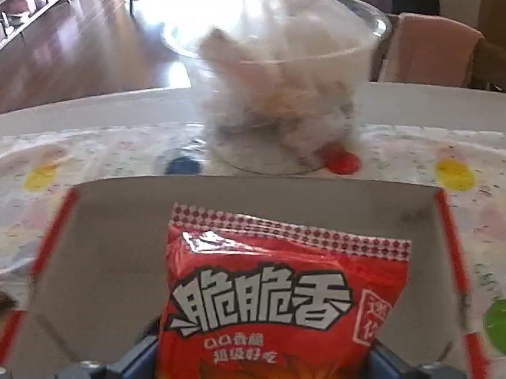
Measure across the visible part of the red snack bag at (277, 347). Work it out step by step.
Actual span ≈ 6.3 cm
Opposite edges: (162, 329), (363, 361)
Span in the image = √((363 - 162)² + (361 - 329)²) = 204 px
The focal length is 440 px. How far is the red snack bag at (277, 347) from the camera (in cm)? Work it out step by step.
Depth = focal length · actual span / span in the image = 440 · 6.3 / 204 = 13.6 cm
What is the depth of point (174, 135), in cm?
53.5
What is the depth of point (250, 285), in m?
0.14
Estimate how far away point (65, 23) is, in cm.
336.6
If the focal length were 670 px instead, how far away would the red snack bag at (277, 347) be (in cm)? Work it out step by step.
Depth = focal length · actual span / span in the image = 670 · 6.3 / 204 = 20.7 cm
